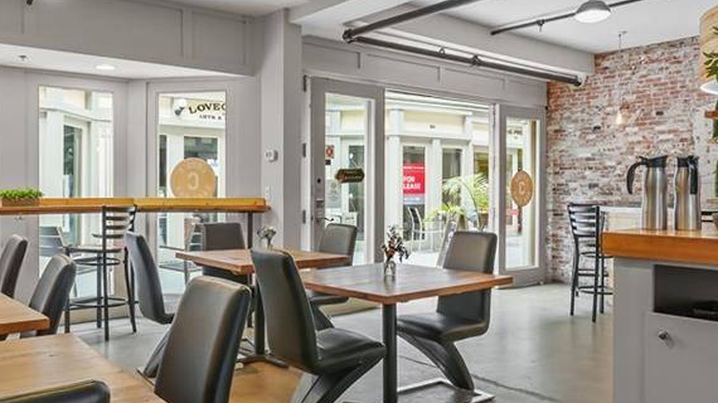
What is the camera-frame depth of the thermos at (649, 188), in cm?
245.0
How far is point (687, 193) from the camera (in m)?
2.386
